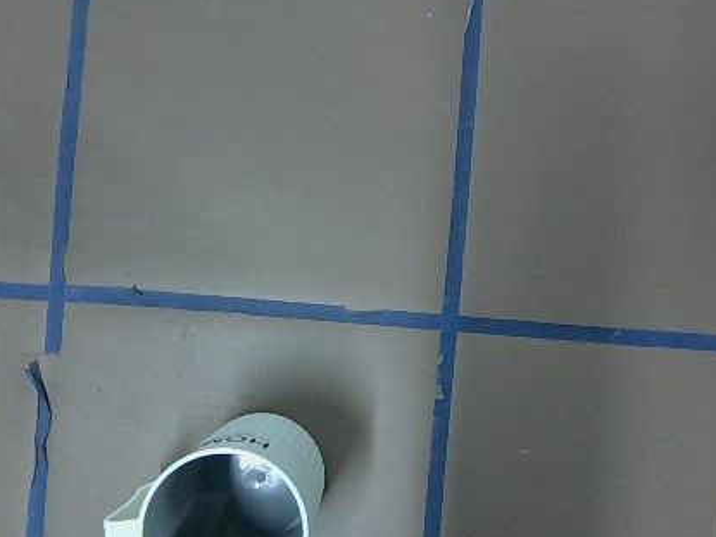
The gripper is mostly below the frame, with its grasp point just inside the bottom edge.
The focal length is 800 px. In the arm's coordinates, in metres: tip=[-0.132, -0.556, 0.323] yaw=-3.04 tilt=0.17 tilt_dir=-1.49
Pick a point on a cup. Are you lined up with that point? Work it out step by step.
Cup: at (226, 527)
Where the gripper would land: (436, 357)
Offset right in the image ≈ -0.045 m
Offset up in the image ≈ 0.006 m, after correcting for the viewing angle (in raw pixels, the point is below the landing spot)
Image right, in the arm's axes = (cos(yaw), sin(yaw)) = (cos(-3.04), sin(-3.04)) = (-0.995, -0.101)
Image up, in the arm's axes = (-sin(yaw), cos(yaw)) = (0.101, -0.995)
Move = offset right × image right + offset up × image up = -0.045 × (-0.995, -0.101) + 0.006 × (0.101, -0.995) = (0.045, -0.001) m
Goal = tip + move = (-0.132, -0.556) + (0.045, -0.001) = (-0.087, -0.557) m
Length of the move = √(0.045² + (-0.001)²) = 0.045 m
Lined up (within 0.02 m)? 0.045 ≥ 0.02, so no
